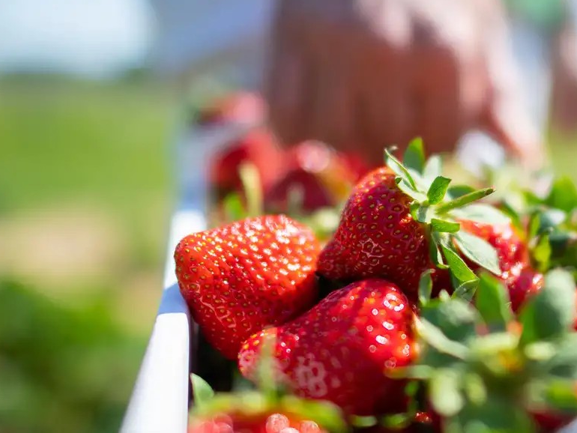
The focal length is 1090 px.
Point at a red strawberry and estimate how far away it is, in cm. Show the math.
Position in the image: (402, 230)
Edge pixels: (325, 246), (490, 191)
Size in the image = √((490 - 325)² + (246 - 191)²) = 174 px
Real size ≈ 4.5 cm
Depth = focal length · real size / size in the image = 1090 · 4.5 / 174 = 28.2 cm
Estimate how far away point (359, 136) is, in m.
0.390
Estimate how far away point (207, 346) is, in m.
0.290
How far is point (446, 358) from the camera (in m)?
0.233
